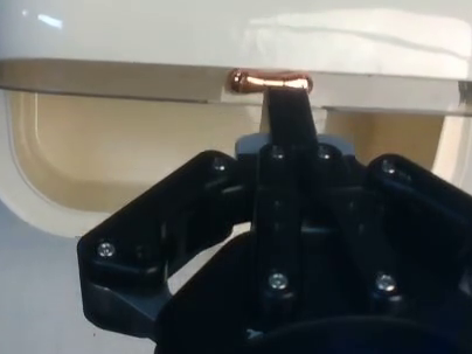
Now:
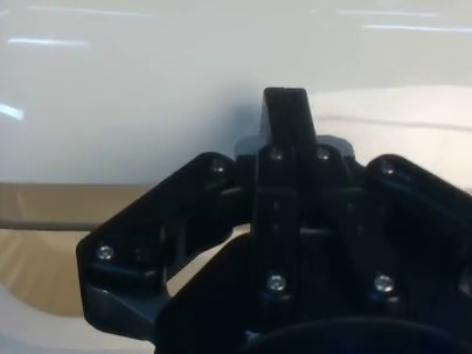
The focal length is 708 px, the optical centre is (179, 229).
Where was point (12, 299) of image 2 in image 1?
[37, 197]
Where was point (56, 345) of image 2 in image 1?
[72, 236]
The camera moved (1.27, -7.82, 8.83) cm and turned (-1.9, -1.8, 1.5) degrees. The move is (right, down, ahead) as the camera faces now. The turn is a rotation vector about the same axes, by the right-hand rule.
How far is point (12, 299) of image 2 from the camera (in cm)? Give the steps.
Match in image 1: (37, 197)
Lens distortion: small
Without the rotation = (37, 197) rotated by (1.9, 1.8, -1.5) degrees = (59, 177)
Shift in y = 177 - 299 = -122 px
Pixels from centre = 177 - 229 = -52 px
Depth = (focal length × move down - pixels from centre × move ahead) / shift = (708 × (-7.82) - (-52) × 8.83) / (-122) = (-5536.56 - (-459.16)) / (-122) = -5077.4 / (-122) = 41.6 cm
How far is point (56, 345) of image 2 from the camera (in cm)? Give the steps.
Match in image 1: (72, 236)
Lens distortion: small
Without the rotation = (72, 236) rotated by (1.9, 1.8, -1.5) degrees = (95, 215)
Shift in y = 215 - 345 = -130 px
Pixels from centre = 215 - 229 = -14 px
Depth = (focal length × move down - pixels from centre × move ahead) / shift = (708 × (-7.82) - (-14) × 8.83) / (-130) = (-5536.56 - (-123.62)) / (-130) = -5412.94 / (-130) = 41.6 cm
